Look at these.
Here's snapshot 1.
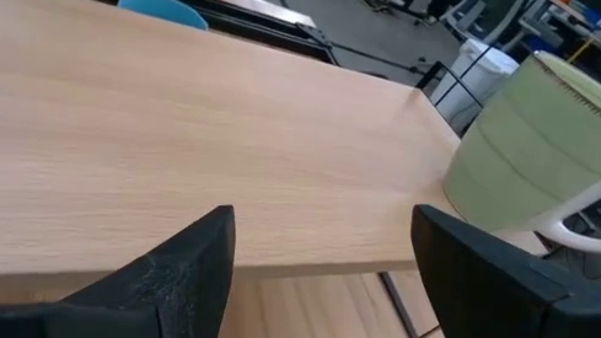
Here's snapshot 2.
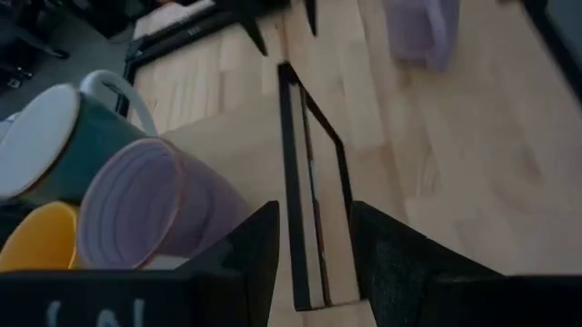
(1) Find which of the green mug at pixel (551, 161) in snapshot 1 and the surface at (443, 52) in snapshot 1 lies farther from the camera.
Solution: the surface at (443, 52) in snapshot 1
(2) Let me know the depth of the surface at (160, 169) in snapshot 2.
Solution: 0.200 m
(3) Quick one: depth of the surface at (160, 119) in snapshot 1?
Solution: 0.211 m
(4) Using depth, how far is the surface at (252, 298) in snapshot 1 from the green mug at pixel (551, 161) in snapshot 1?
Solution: 0.236 m
